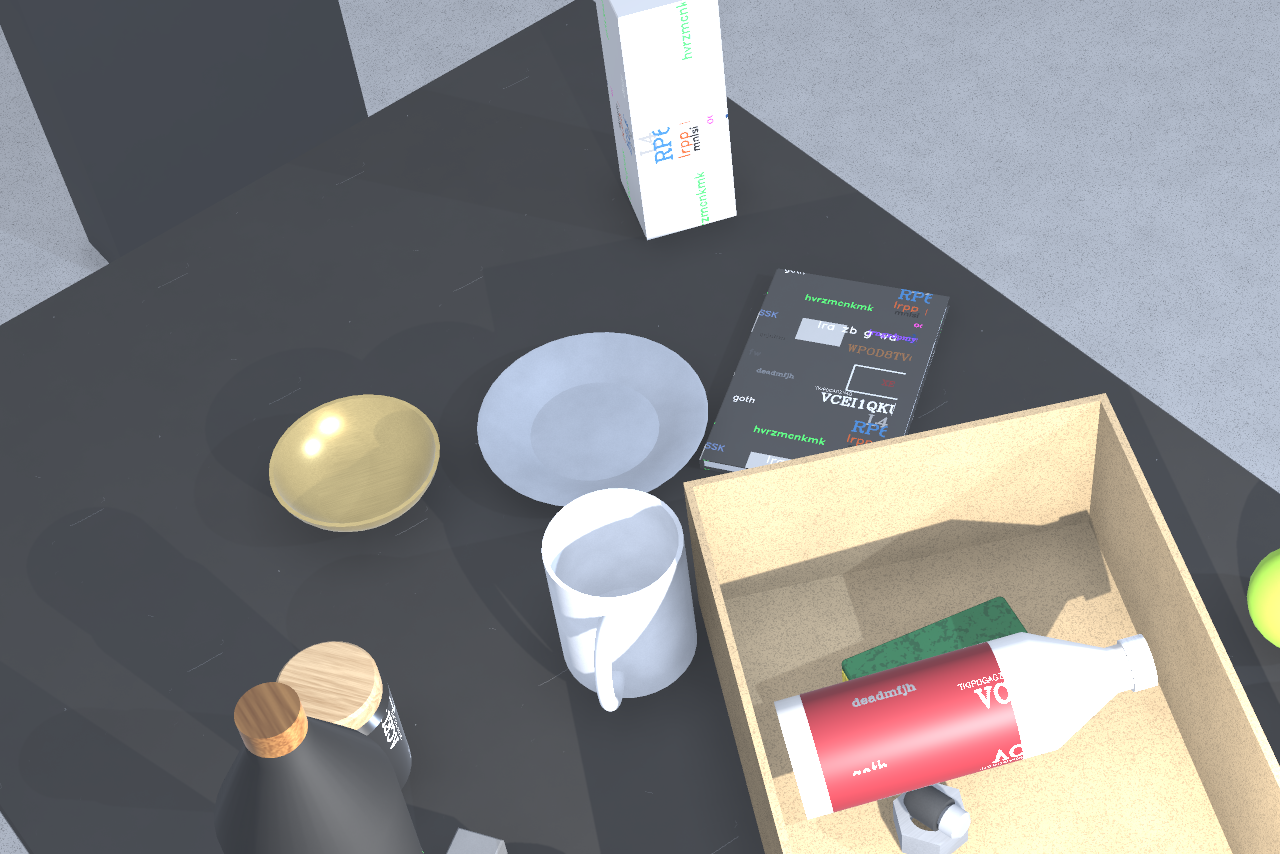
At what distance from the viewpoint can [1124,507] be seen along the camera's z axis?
1.251 m

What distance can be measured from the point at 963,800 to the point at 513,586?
0.325 metres

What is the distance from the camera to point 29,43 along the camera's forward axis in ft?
8.714

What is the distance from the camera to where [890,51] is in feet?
10.300

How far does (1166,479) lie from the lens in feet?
4.468

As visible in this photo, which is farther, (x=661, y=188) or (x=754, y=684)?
(x=661, y=188)

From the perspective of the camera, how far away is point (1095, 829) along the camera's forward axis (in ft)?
3.928

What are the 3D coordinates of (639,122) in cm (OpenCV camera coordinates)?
(0.0, -21.4, 147.2)

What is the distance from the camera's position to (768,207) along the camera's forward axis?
1.568m

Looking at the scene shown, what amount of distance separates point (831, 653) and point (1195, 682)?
0.226 metres

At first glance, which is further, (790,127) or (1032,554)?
(790,127)

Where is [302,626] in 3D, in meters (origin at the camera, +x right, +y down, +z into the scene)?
(-0.218, 0.129, 1.353)

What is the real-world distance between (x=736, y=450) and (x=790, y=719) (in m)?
0.288

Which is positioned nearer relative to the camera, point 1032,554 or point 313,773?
point 313,773

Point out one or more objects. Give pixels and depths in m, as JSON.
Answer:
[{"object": "bottle", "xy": [951, 715], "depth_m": 1.140}, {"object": "mug", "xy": [616, 563], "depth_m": 1.323}]

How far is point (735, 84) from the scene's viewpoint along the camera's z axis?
3.125m

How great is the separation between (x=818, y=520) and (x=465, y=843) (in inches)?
11.44

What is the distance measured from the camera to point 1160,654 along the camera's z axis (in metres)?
1.240
